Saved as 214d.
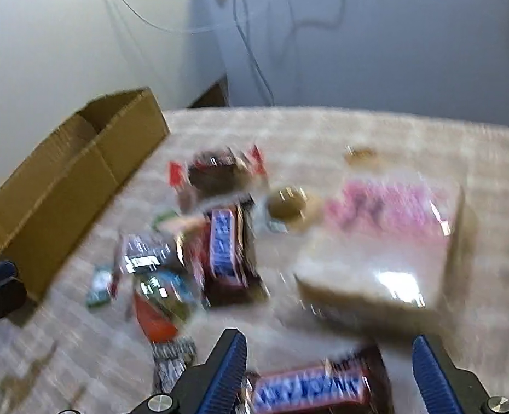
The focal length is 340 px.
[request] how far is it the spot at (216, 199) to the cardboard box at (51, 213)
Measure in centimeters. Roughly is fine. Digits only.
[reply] 16
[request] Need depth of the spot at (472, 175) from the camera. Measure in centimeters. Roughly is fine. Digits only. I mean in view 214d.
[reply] 22
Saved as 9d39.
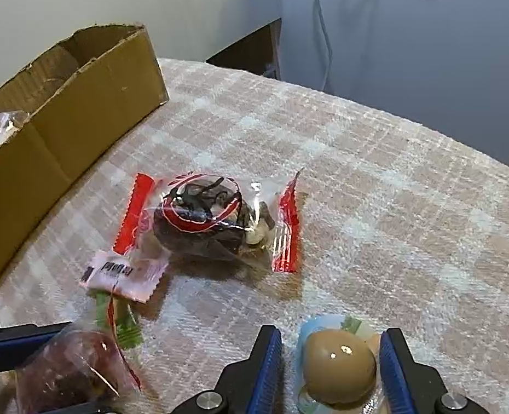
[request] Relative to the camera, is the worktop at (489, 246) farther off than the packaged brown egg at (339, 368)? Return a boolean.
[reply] true
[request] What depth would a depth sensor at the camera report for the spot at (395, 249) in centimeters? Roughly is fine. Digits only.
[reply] 14
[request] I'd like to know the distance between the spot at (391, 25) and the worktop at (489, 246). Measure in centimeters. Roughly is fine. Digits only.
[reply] 54
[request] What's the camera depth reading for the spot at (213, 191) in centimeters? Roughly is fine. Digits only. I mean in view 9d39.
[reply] 14
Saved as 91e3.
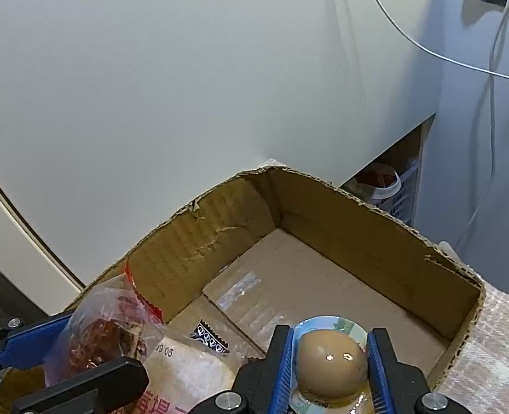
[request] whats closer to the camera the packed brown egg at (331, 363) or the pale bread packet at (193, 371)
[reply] packed brown egg
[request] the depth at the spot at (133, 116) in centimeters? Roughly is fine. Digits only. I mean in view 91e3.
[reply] 25
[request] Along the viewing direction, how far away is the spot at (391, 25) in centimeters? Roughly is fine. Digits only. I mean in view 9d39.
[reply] 52
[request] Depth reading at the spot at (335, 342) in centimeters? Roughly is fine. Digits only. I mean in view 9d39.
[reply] 11
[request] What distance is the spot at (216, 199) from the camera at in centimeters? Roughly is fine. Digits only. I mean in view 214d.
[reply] 29
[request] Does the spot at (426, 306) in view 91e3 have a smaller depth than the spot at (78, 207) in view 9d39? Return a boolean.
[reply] true
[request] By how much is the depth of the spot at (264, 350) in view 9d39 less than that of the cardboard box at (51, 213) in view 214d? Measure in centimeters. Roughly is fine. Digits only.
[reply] 17
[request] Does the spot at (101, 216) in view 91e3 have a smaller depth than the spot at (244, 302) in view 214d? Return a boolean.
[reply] false
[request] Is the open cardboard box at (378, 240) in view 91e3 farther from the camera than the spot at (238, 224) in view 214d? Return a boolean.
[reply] false
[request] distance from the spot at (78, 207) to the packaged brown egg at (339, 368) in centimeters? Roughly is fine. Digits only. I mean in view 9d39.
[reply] 18
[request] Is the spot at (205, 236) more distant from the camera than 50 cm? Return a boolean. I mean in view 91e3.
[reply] false
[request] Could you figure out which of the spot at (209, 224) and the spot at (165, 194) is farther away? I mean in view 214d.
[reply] spot at (165, 194)
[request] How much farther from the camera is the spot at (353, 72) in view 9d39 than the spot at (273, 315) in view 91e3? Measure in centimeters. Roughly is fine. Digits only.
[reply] 44
